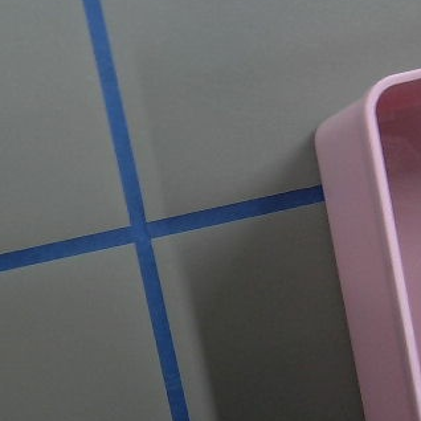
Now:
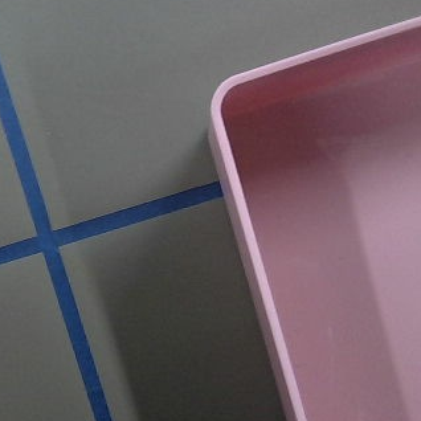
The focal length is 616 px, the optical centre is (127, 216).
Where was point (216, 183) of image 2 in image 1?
[317, 187]
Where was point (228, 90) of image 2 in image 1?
[385, 89]
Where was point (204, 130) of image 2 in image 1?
[311, 133]
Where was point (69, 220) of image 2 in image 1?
[165, 212]
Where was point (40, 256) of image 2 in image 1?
[131, 246]
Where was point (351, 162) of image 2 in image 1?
out of view
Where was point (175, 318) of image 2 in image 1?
[263, 321]
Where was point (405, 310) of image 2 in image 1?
out of view
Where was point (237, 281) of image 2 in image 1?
[329, 288]
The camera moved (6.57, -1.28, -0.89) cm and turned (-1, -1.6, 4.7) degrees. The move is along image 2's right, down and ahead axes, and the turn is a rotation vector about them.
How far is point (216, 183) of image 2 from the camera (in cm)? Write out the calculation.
Match in image 1: (317, 187)
Lens distortion: small
Without the rotation = (317, 187) rotated by (1, 1.6, -4.7) degrees = (333, 160)
Shift in x = 333 - 216 = 117 px
Pixels from centre = 333 - 127 = 206 px
Depth = (focal length * move right - pixels from centre * move ahead) / shift = (616 * 6.57 - 206 * (-0.89)) / 117 = (4047.12 - (-183.34)) / 117 = 4230.46 / 117 = 36.2 cm
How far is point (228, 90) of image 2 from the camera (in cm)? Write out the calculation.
Match in image 1: (385, 89)
Lens distortion: small
Without the rotation = (385, 89) rotated by (1, 1.6, -4.7) degrees = (395, 54)
Shift in x = 395 - 228 = 167 px
Pixels from centre = 395 - 127 = 268 px
Depth = (focal length * move right - pixels from centre * move ahead) / shift = (616 * 6.57 - 268 * (-0.89)) / 167 = (4047.12 - (-238.52)) / 167 = 4285.64 / 167 = 25.7 cm
